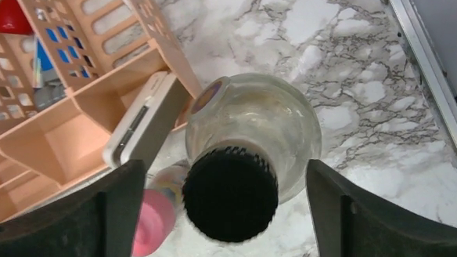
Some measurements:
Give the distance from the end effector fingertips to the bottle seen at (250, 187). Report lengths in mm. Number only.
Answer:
54
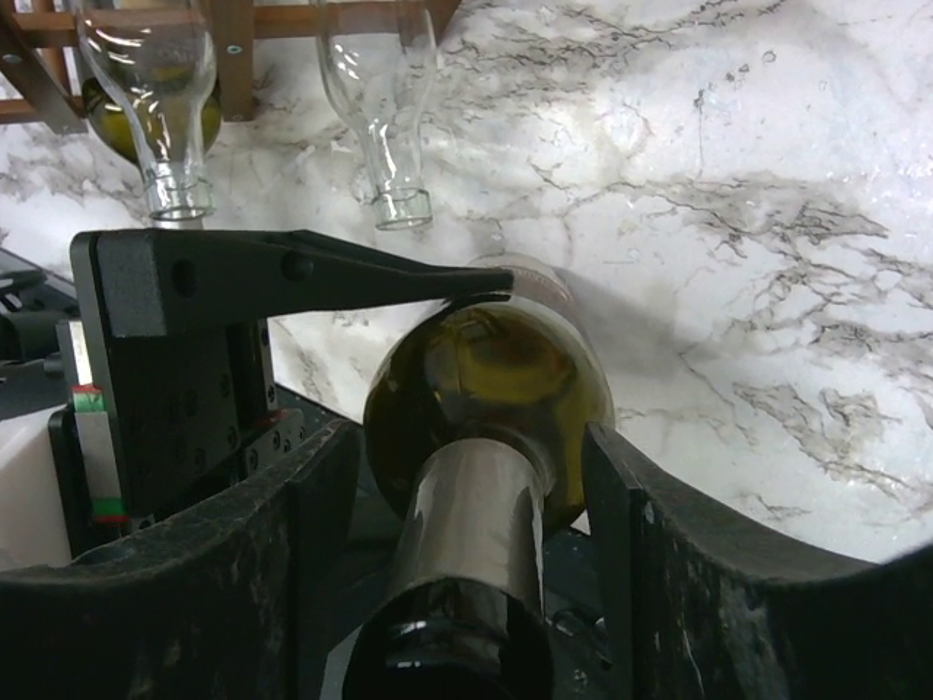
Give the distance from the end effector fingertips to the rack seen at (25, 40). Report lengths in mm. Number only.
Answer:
313
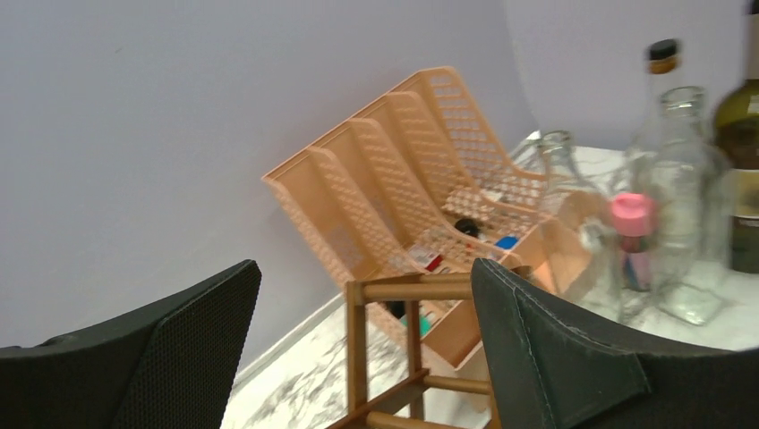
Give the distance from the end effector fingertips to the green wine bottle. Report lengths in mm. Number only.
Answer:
409
